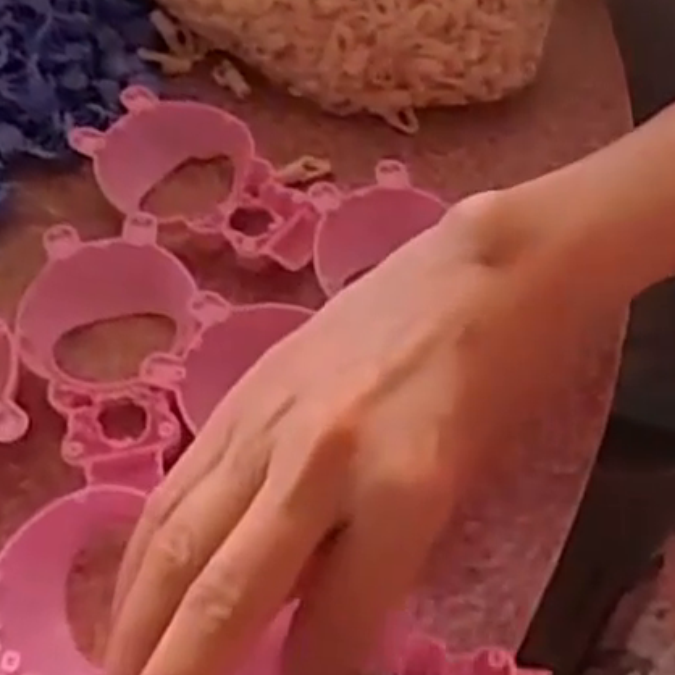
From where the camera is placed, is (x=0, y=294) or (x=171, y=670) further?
(x=0, y=294)

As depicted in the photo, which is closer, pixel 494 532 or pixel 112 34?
pixel 494 532

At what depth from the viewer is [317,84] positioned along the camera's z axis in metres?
0.45

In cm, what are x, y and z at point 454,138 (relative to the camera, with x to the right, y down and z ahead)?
(5.2, -8.9, 45.7)

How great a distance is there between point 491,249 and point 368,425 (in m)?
0.08

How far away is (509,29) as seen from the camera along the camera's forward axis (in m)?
0.43

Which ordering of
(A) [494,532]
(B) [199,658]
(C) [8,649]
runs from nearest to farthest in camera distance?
(B) [199,658] → (C) [8,649] → (A) [494,532]

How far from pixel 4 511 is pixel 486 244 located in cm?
18.4

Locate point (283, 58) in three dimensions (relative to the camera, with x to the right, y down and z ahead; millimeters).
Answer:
(-24, -122, 450)

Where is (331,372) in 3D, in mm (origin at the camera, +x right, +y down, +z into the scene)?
(-1, 9, 274)

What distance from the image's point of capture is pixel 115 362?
1.302 ft

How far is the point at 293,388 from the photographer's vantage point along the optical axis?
27.7 centimetres

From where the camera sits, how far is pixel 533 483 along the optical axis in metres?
0.36

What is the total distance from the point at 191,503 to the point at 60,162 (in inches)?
8.62

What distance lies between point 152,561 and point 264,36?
25.7 cm

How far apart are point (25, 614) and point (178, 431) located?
0.07m

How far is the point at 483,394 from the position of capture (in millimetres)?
278

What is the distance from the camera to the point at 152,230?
1.315ft

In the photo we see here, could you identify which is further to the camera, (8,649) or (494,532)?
(494,532)

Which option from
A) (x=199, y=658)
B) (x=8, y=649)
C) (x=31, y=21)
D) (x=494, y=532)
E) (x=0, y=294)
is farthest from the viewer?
(x=31, y=21)

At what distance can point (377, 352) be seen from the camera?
27.6 centimetres

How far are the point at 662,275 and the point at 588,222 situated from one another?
0.144 feet

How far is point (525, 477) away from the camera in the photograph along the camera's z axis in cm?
36.2
